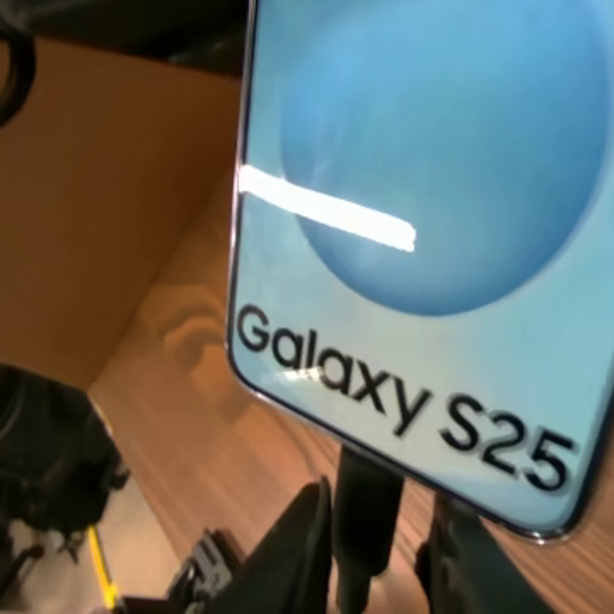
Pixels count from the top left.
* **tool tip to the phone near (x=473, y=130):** 6.3 cm
